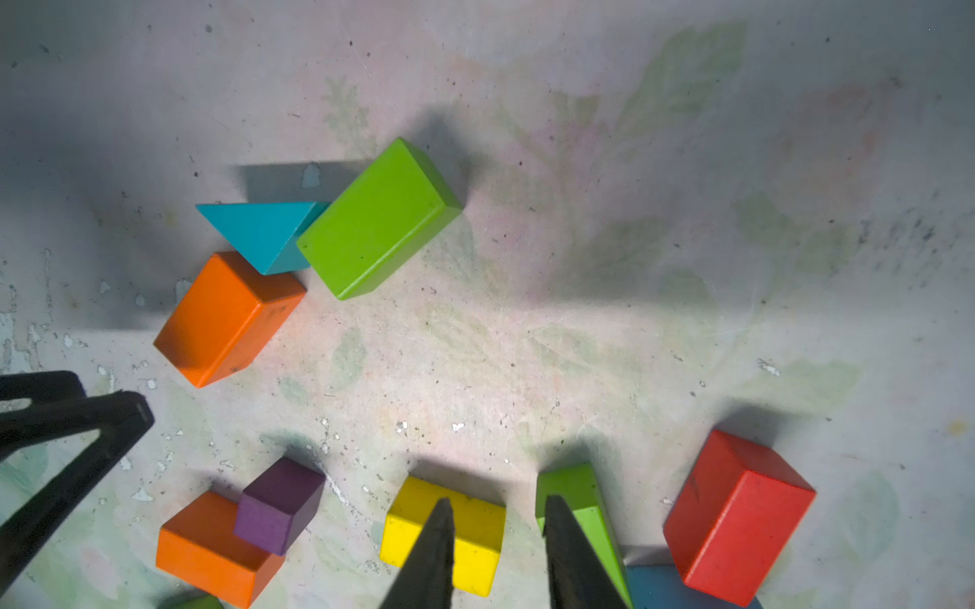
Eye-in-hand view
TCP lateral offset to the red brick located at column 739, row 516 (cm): right 10
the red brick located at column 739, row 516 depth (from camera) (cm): 14
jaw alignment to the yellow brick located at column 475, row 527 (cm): left 1, then down 8
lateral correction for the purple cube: left
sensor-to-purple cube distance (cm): 18
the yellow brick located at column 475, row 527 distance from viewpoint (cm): 17
